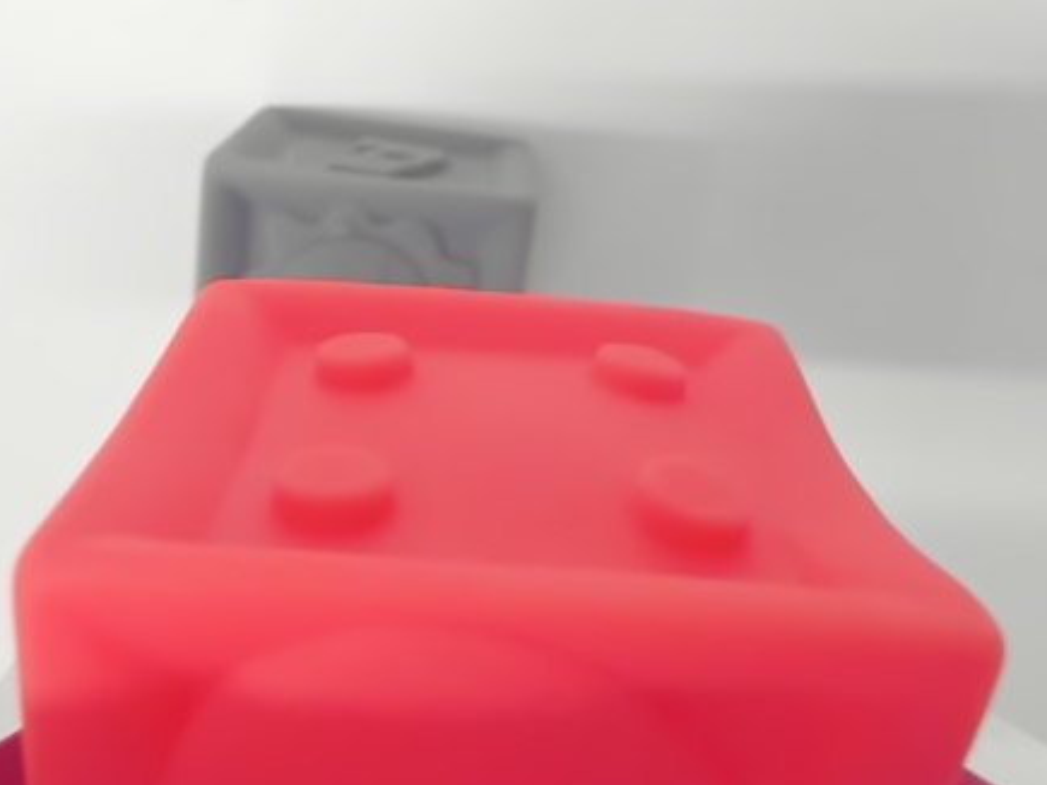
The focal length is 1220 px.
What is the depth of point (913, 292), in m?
0.254
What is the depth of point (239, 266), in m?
0.201
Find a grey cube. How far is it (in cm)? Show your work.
Location: (314, 193)
Opposite edges: (203, 196), (535, 202)
Apparent size = √((535 - 203)² + (202 - 196)²) = 332 px
Real size ≈ 5.4 cm
Depth = focal length × real size / apparent size = 1220 × 5.4 / 332 = 19.8 cm
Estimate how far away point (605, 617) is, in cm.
7.3
